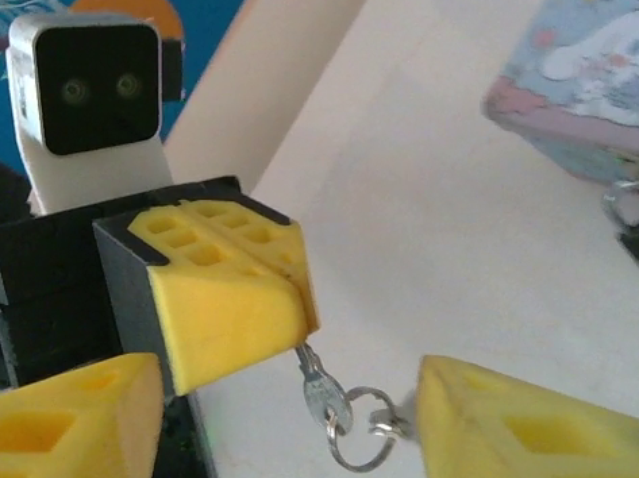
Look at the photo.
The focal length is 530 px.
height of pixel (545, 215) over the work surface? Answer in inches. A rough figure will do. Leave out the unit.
0
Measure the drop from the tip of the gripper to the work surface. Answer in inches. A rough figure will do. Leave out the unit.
8
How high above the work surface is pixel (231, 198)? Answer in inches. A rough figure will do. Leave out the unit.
8
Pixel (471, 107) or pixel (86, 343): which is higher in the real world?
pixel (86, 343)
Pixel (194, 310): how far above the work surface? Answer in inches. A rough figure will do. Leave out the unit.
8
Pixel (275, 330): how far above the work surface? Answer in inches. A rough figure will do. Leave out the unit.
8
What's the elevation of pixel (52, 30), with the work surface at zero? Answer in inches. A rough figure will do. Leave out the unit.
11
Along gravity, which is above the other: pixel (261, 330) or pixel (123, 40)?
pixel (123, 40)
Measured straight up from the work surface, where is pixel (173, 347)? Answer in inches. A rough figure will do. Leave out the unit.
8
